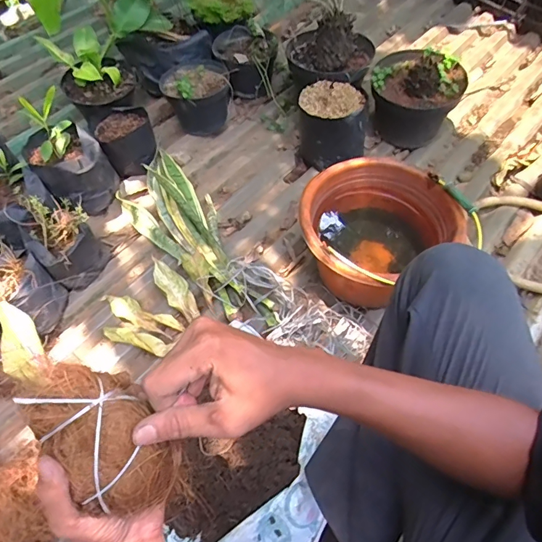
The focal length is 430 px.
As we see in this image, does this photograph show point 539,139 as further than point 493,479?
Yes

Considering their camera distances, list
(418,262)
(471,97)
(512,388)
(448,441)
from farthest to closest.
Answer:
(471,97) > (418,262) > (512,388) > (448,441)

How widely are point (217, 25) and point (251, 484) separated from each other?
43.87 inches

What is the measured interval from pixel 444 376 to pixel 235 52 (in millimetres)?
1057

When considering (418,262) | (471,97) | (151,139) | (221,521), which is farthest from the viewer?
(471,97)

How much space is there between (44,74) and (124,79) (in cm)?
40.0

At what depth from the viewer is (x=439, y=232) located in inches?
31.70

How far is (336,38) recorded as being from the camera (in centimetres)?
100.9

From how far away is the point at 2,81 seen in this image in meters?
1.250

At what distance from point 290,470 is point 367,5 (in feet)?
4.975

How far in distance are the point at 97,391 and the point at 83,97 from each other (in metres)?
0.940

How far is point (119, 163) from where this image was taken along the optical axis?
3.379 ft

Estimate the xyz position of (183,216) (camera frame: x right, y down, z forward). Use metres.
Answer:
(-0.192, -0.121, 0.948)

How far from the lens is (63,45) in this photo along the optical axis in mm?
970

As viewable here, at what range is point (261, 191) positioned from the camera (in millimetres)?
1036

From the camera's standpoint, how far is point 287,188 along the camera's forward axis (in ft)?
3.422

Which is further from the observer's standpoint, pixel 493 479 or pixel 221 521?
pixel 221 521

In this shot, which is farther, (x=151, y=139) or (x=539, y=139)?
(x=539, y=139)

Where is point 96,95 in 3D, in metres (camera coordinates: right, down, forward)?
(-0.413, -0.416, 1.024)

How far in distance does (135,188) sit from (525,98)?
3.766ft

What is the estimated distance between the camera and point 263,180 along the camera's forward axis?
105.0cm

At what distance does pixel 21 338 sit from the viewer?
0.288 m

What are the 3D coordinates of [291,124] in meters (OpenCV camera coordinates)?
(0.053, -0.372, 1.100)
